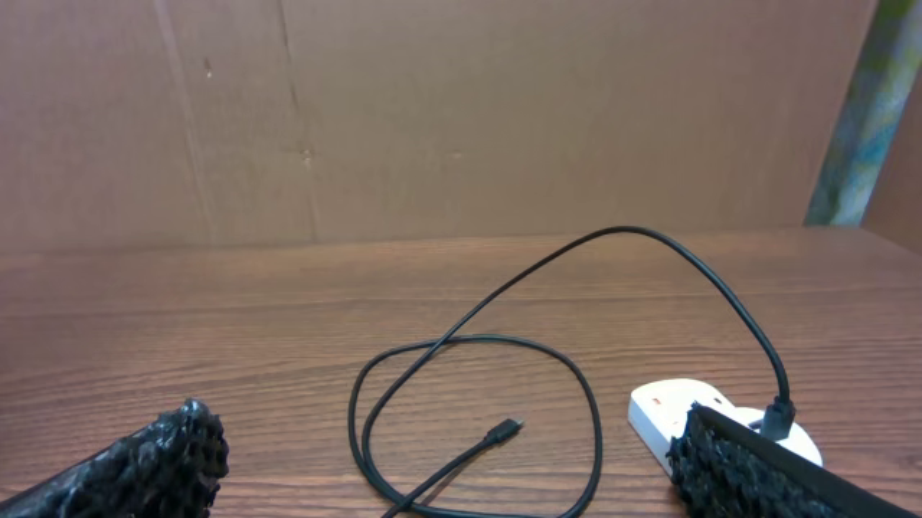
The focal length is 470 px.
Q: left or right for the connector at (507, 429)
Return JSON.
A: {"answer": "right"}
Q: How far ahead along the tool axis is the connector at (507, 429) from the TCP in millimetres? Return JSON.
A: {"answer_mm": 173}
Q: In this wrist-cam shot, should you move up or down to point straight at the connector at (507, 429)? Return JSON.
A: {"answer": "down"}
